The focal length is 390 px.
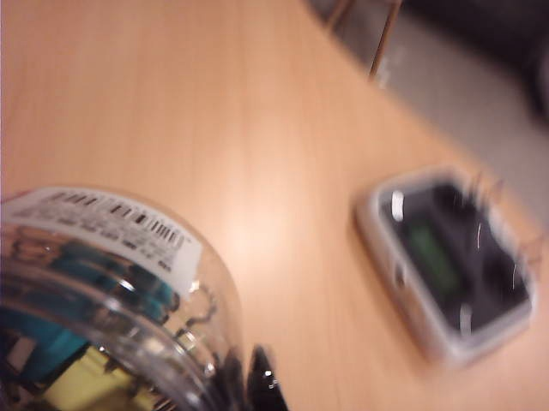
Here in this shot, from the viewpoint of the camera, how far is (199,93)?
0.438 meters

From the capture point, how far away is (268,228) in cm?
37.6

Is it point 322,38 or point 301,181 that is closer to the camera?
point 301,181

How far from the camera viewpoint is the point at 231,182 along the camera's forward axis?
1.272 ft

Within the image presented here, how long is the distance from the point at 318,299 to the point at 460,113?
7.791ft

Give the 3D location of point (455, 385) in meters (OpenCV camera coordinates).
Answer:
(0.165, 0.170, 0.366)

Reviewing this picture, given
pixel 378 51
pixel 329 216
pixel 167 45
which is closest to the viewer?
pixel 329 216

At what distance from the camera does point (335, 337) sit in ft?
1.122

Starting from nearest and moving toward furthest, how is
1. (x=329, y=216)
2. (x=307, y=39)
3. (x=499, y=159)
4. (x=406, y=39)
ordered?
(x=329, y=216)
(x=307, y=39)
(x=499, y=159)
(x=406, y=39)

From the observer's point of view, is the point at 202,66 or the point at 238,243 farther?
the point at 202,66

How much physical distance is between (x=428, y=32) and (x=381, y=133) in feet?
9.037

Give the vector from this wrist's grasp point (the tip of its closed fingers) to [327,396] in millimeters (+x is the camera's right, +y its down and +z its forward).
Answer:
(47, 116, 215)

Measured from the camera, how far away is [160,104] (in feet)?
1.332

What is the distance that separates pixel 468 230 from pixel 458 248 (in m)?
0.029

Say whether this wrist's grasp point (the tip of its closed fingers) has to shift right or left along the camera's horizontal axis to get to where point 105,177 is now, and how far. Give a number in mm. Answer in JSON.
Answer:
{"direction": "left", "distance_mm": 141}

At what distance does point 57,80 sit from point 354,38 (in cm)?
220.3

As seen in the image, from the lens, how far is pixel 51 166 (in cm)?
32.2

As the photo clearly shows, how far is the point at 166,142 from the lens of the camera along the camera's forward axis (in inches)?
15.08

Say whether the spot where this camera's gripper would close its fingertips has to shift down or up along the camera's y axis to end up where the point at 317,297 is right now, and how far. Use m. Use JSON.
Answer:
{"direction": "down", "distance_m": 0.048}

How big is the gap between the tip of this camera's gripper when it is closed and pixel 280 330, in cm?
23.9

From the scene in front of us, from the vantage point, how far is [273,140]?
0.445 metres

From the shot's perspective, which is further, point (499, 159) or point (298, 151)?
point (499, 159)

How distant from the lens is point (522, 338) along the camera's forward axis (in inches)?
17.13

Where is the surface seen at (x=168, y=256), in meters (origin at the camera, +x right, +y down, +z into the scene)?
(-0.027, 0.013, 0.097)

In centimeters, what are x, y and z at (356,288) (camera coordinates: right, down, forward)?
(7.5, 8.2, 38.0)

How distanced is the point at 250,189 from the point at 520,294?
0.942 ft

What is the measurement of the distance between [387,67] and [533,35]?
126.3 cm
